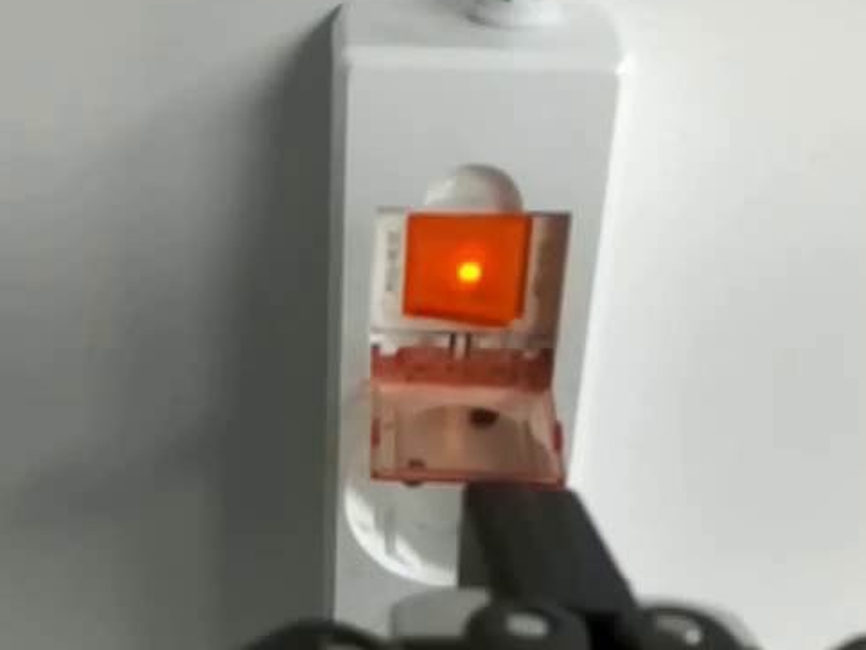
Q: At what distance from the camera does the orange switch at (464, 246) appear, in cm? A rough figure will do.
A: approx. 23 cm
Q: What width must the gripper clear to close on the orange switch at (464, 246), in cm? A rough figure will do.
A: approx. 2 cm
